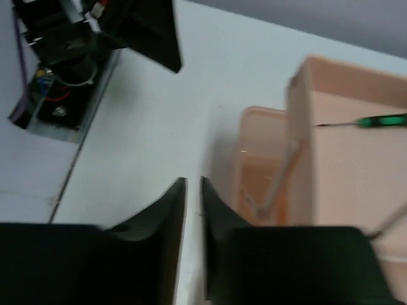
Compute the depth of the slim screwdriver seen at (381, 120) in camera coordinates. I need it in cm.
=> 24.2
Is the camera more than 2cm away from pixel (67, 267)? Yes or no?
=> Yes
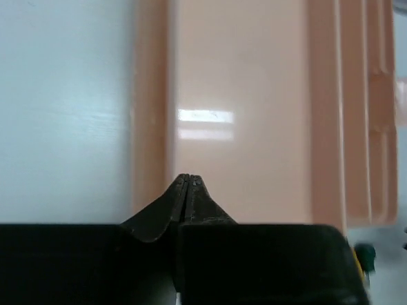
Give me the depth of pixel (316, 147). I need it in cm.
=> 29.4
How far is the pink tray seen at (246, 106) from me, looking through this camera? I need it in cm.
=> 27.4
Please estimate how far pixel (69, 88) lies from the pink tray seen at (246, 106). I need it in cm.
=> 27.6
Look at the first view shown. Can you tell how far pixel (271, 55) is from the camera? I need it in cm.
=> 52.1
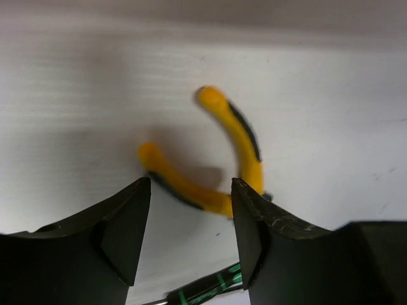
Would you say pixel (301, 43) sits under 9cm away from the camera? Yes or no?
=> No
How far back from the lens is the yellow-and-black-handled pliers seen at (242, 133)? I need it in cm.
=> 14.2
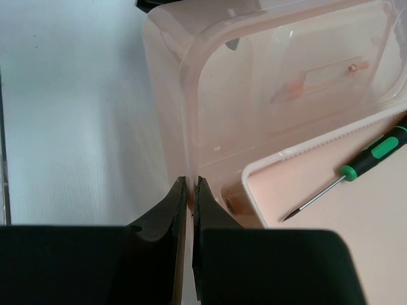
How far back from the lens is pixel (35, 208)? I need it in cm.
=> 31.1
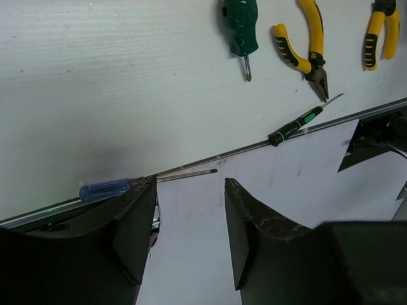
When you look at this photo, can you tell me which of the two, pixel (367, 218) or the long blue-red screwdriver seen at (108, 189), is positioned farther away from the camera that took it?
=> pixel (367, 218)
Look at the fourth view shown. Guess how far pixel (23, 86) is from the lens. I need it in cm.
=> 33.9
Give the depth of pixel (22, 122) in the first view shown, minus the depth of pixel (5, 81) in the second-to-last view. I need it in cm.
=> 5.7
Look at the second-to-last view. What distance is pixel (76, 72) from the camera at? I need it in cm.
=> 35.7
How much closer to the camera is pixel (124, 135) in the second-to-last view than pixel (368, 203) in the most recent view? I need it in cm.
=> 32.6
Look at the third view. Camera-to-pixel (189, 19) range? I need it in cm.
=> 11.5
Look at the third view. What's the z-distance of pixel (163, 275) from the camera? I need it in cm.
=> 19.8
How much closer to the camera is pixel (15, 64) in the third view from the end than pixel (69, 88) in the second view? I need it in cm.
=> 29.4
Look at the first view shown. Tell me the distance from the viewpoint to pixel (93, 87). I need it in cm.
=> 42.6
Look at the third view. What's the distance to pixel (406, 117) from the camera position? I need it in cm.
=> 19.7
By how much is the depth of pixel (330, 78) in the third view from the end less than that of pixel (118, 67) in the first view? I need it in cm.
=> 30.3
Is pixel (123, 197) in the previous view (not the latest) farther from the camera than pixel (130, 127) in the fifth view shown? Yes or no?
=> Yes
